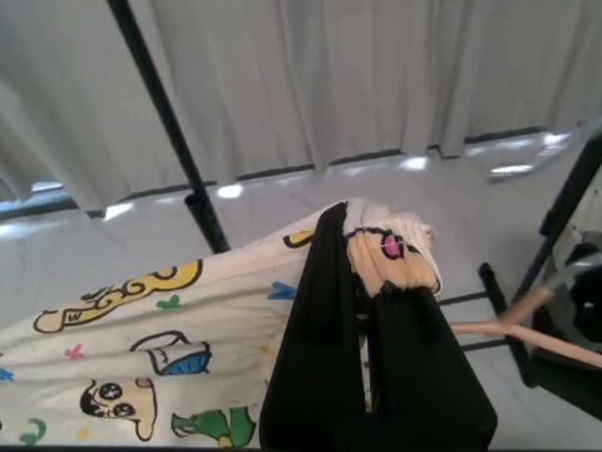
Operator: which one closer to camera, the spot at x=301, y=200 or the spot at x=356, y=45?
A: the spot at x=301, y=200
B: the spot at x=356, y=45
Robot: B
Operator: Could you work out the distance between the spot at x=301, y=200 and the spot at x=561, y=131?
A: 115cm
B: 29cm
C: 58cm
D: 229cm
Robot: A
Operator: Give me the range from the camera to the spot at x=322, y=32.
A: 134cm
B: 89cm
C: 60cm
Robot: A
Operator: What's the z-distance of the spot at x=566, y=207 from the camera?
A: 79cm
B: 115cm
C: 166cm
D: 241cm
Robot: A
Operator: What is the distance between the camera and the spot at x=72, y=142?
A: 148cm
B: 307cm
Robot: A
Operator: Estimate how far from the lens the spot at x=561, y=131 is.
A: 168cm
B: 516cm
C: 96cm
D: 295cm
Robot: A
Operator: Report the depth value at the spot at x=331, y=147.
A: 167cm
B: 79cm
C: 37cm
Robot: A
